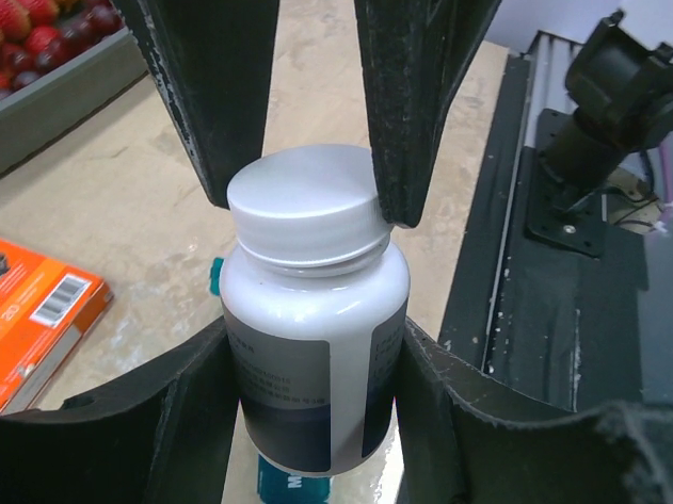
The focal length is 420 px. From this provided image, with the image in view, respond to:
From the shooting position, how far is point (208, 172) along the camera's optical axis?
94 mm

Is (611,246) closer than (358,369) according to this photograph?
No

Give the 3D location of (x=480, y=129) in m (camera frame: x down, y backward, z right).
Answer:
(-0.136, -0.458, 0.160)

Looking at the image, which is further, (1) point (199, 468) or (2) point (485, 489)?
(1) point (199, 468)

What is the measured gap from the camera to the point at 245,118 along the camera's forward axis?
0.099 meters

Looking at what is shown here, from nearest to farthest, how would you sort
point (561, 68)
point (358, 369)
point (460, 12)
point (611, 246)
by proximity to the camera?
1. point (460, 12)
2. point (358, 369)
3. point (611, 246)
4. point (561, 68)

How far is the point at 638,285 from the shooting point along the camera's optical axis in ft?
1.157

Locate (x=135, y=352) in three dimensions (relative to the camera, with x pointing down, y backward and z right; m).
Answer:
(0.067, -0.276, -0.133)

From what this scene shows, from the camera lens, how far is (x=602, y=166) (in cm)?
37.1

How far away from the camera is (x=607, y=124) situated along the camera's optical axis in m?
0.325

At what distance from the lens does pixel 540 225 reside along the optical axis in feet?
1.223

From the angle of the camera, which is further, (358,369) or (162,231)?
(162,231)

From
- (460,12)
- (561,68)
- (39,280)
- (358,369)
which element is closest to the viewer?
(460,12)

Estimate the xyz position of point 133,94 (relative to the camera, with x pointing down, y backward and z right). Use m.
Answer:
(-0.158, -0.415, -0.203)

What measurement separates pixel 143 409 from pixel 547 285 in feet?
1.129

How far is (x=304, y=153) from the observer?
106 mm

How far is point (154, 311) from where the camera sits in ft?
0.961

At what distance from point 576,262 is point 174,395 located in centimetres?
36.9

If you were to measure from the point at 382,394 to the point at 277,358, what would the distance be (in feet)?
0.117

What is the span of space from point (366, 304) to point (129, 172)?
1.095ft

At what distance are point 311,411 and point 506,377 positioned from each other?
0.765ft

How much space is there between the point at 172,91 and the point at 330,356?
0.066 metres

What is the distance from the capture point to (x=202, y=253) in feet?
1.064
